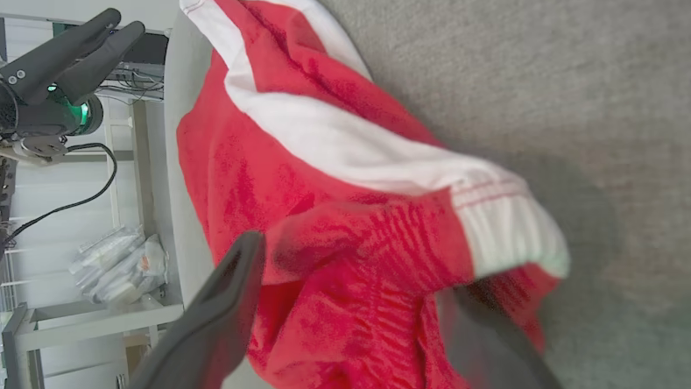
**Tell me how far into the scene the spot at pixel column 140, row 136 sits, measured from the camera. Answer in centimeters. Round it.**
306

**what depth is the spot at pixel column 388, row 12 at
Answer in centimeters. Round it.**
16

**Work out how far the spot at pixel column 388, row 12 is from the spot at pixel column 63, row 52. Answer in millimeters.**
272

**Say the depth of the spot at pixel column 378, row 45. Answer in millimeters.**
166

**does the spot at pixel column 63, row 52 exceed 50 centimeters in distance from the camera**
No

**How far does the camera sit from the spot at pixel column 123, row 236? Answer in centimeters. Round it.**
290

